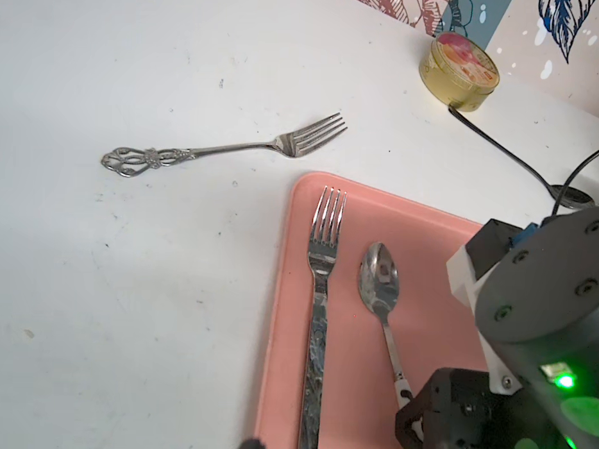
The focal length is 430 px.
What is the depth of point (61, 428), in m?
0.226
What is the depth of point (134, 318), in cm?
26.8
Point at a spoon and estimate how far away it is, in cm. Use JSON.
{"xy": [376, 275], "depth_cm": 34.3}
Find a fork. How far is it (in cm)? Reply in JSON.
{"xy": [295, 144], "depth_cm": 40.3}
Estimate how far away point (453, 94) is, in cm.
54.1
